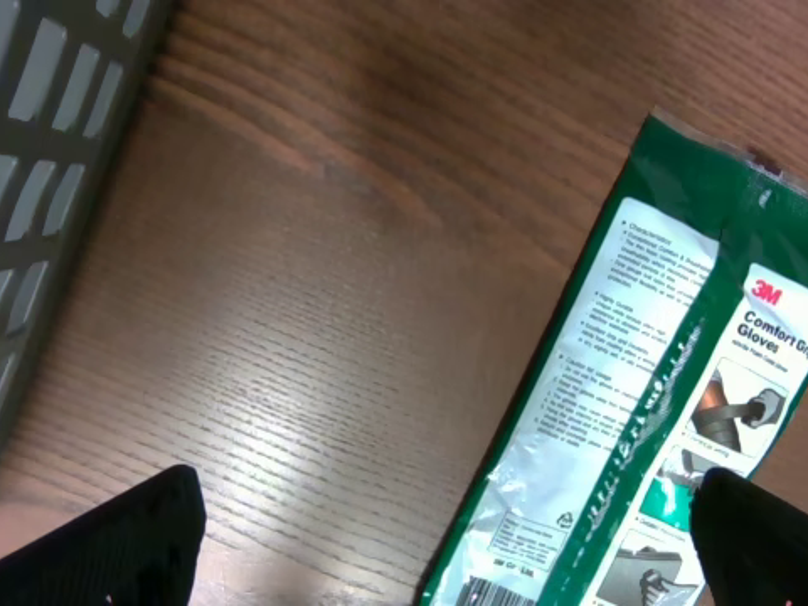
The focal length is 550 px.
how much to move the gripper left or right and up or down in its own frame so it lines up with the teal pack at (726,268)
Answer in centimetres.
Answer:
right by 13.3 centimetres; down by 2.5 centimetres
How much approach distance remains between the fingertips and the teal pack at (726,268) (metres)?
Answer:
0.166 metres
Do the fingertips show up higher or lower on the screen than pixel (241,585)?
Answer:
higher
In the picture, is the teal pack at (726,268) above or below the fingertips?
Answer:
above
